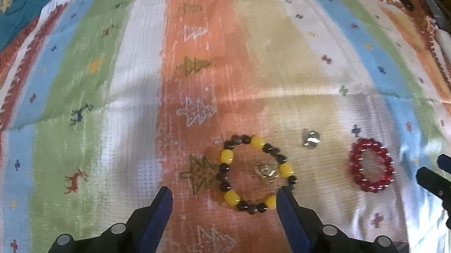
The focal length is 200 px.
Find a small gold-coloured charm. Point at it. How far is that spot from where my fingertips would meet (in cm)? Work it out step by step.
Where the fingertips would meet: pixel (223, 193), depth ≈ 13.1 cm
Small gold-coloured charm: pixel (268, 174), depth ≈ 19.3 cm
Forward = object depth - fingertip depth = 19.3 - 13.1 = 6.2 cm
Right of the fingertips ≈ 4.4 cm
Down from the fingertips ≈ -0.2 cm
Straight-line distance = sqrt(forward^2 + right^2 + down^2) = sqrt(6.2^2 + 4.4^2 + (-0.2)^2) = 7.6 cm
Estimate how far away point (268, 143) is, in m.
0.203
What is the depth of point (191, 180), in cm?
18.5
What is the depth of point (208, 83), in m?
0.227
